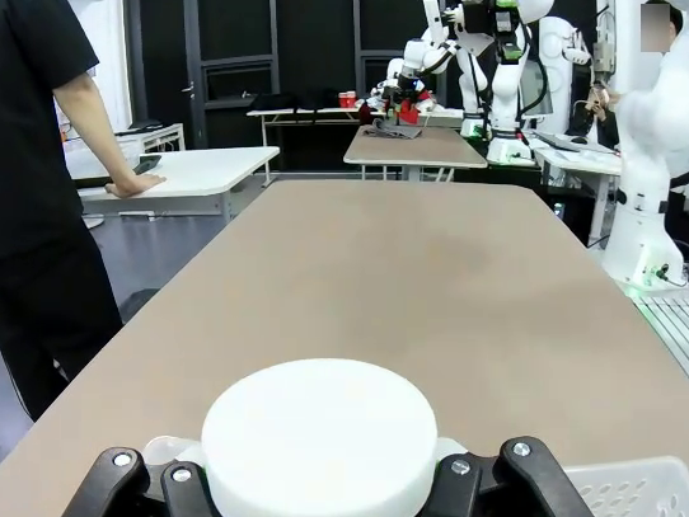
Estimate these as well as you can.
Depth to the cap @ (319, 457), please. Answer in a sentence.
The distance from the camera to the cap @ (319, 457) comes out to 0.3 ft.
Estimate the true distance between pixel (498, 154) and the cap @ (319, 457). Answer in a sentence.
The Euclidean distance from pixel (498, 154) to the cap @ (319, 457) measures 6.5 ft.
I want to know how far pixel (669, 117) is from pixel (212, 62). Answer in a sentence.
The distance from pixel (669, 117) to pixel (212, 62) is 16.9 ft.
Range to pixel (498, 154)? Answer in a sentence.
In this image, the depth of pixel (498, 154) is roughly 6.2 ft.
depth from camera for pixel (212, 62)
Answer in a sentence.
Pixel (212, 62) appears at a camera distance of 16.1 ft.
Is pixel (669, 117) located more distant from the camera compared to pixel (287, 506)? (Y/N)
Y.
